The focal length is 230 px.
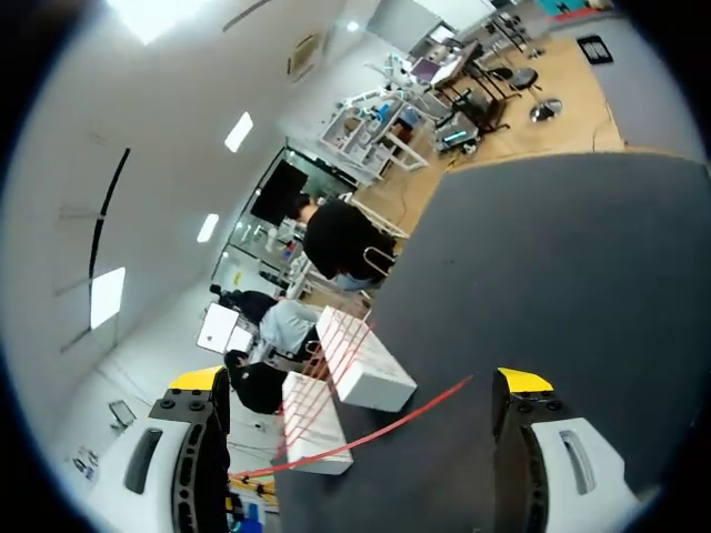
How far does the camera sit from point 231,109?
2192 millimetres

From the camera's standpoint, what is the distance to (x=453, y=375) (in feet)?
0.967

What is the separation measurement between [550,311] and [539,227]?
0.134 m

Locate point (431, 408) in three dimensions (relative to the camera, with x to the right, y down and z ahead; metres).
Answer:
(0.104, 0.203, 0.295)

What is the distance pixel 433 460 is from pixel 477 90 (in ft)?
10.033

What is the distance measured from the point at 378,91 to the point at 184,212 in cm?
319.6

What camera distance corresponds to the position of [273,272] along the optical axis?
18.379ft

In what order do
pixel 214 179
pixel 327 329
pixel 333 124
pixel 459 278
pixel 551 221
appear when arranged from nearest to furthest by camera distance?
pixel 551 221, pixel 459 278, pixel 327 329, pixel 214 179, pixel 333 124

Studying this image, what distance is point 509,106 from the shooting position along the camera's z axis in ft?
5.499

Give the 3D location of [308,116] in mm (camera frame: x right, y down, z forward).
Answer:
(-1106, -3220, 3988)

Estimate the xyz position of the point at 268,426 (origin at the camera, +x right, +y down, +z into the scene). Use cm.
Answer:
(-123.1, 204.7, 241.1)

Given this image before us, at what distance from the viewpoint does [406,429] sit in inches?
12.16

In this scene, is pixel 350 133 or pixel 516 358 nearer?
pixel 516 358

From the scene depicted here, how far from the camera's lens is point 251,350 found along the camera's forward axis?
244.2cm

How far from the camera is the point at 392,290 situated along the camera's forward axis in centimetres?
55.7

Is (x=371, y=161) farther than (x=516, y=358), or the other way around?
(x=371, y=161)

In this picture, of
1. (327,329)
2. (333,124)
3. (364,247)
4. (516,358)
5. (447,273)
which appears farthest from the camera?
(333,124)

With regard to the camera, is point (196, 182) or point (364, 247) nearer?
point (364, 247)

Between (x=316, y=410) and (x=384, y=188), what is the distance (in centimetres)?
395.8

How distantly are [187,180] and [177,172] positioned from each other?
38.4 centimetres

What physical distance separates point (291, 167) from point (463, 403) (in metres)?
2.319

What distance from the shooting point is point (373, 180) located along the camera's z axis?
4830mm

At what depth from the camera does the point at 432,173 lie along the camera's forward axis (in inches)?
102.61
